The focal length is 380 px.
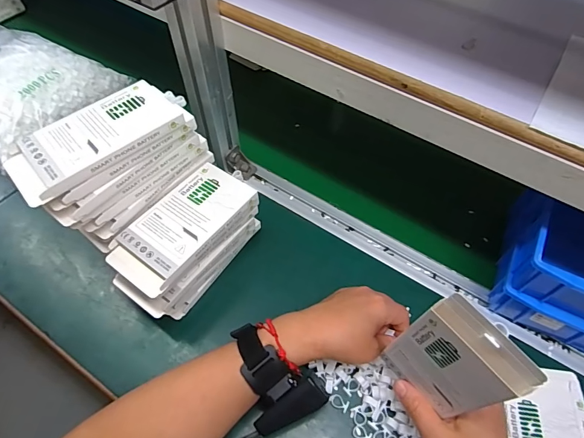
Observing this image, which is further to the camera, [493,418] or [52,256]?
[52,256]

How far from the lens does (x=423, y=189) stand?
2.004ft

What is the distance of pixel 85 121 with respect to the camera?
0.372m

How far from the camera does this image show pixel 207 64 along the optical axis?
1.409 ft

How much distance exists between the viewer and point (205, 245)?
0.391m

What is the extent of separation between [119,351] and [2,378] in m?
0.959

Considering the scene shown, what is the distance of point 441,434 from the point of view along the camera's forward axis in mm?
317

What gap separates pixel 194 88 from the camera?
46.2 cm

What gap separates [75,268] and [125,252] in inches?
5.02

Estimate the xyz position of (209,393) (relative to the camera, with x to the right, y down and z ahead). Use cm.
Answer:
(-7.1, 15.2, 33.5)

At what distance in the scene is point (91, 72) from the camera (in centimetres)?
59.8

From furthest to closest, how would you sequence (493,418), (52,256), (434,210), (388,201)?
(388,201), (434,210), (52,256), (493,418)

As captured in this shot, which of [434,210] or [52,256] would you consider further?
[434,210]

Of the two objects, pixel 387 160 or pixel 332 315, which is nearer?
pixel 332 315

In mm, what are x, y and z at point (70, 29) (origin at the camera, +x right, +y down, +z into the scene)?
(-543, -465, 965)

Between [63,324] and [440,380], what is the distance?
1.303 ft

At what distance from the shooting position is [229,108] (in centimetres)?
50.4

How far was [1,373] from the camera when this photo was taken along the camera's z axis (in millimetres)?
1092

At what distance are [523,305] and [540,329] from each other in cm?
5.5

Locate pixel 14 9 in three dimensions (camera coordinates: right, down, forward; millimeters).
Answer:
(-545, -412, 778)

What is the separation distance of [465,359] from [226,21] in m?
0.402

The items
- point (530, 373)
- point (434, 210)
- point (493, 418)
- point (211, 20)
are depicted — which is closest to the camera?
point (530, 373)

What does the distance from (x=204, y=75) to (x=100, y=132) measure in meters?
0.136
